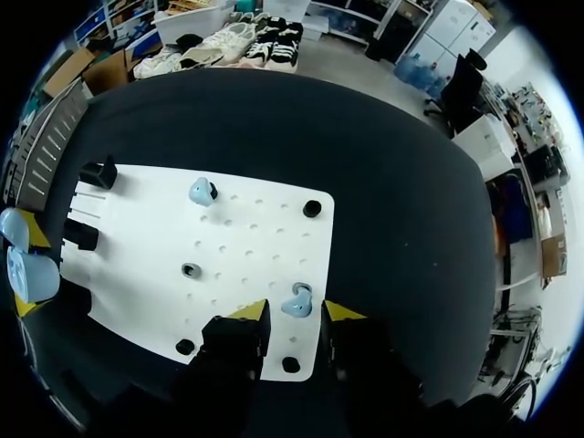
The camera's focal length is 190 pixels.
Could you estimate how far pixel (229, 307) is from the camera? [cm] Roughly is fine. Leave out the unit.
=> 12
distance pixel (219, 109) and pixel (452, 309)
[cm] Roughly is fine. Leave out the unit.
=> 37
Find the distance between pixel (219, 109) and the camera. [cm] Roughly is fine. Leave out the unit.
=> 17
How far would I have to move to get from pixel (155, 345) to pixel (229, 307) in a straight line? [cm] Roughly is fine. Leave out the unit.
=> 8
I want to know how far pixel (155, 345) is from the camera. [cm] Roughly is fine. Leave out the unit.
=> 10
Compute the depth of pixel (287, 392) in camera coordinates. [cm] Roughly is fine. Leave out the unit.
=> 12
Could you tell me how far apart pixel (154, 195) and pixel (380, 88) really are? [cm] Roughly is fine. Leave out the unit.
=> 221
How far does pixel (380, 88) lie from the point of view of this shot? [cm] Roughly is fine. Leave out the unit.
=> 147
